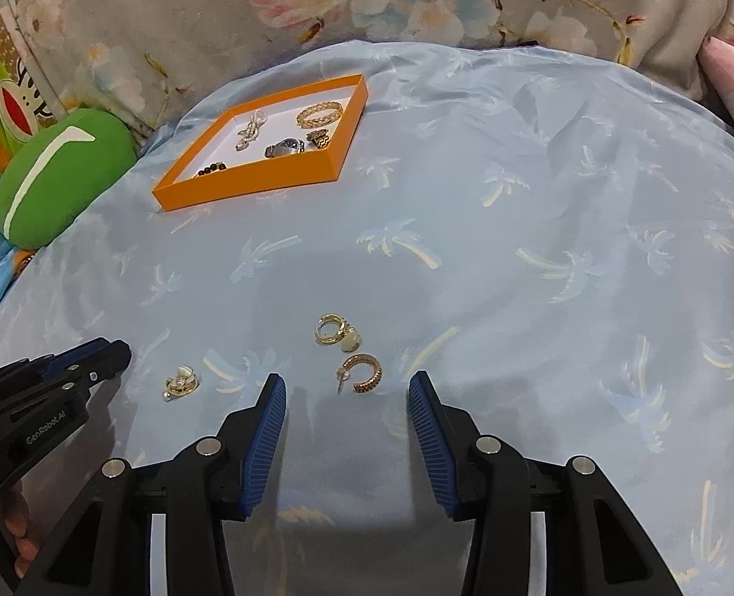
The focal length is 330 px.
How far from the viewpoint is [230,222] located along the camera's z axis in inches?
9.90

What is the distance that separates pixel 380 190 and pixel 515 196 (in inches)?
3.79

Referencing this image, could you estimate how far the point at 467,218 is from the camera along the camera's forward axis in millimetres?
195

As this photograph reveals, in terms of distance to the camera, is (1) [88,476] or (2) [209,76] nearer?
(1) [88,476]

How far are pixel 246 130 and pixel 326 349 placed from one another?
0.345 meters

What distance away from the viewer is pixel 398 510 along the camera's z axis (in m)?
0.100

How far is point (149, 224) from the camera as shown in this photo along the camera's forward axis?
29.5 centimetres

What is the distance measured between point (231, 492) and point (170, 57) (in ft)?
2.118

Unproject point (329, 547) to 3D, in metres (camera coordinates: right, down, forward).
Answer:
(-0.012, 0.088, 0.093)

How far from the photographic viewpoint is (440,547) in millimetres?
88

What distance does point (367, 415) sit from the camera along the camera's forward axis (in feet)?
0.417

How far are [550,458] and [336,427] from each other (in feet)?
0.278

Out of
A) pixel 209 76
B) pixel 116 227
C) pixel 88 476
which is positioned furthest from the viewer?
pixel 209 76

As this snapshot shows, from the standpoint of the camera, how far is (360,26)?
38.2 centimetres

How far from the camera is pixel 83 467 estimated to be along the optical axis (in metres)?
0.122

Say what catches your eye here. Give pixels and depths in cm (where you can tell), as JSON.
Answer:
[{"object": "studded gold hoop", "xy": [364, 372]}, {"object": "tray", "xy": [249, 181], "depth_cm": 26.5}, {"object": "green plush cushion", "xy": [61, 176]}]

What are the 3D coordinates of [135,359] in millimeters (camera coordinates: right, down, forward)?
(-145, 39, 170)

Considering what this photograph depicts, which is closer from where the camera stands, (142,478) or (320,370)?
(142,478)
